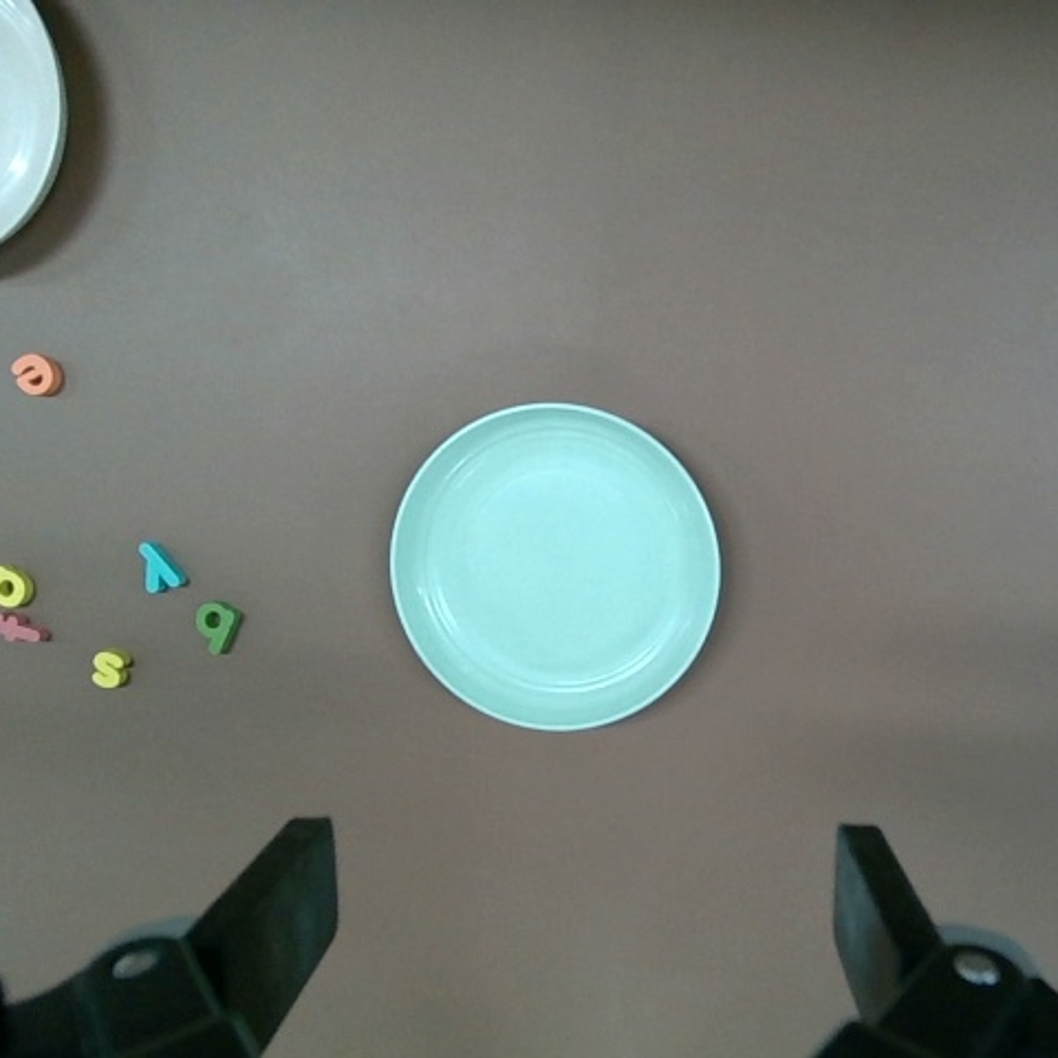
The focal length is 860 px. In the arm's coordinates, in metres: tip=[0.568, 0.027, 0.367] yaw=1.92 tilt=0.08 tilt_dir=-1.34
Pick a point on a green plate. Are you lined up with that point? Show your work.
Green plate: pixel (558, 565)
Where the gripper would land: (672, 567)
Gap right in the image ~ -0.071 m
Gap up in the image ~ 0.000 m
Image right, in the arm's axes = (cos(yaw), sin(yaw)) = (cos(1.92), sin(1.92)) = (-0.342, 0.940)
Image up, in the arm's axes = (-sin(yaw), cos(yaw)) = (-0.940, -0.342)
Move = gap right * image right + gap up * image up = -0.071 * (-0.342, 0.940) + 0.000 * (-0.940, -0.342) = (0.024, -0.067) m
New position = tip + move = (0.568, 0.027) + (0.024, -0.067) = (0.592, -0.040) m
Distance to move = sqrt(0.024**2 + (-0.067)**2) = 0.071 m
Lined up (within 0.02 m)? 0.071 >= 0.02, so no
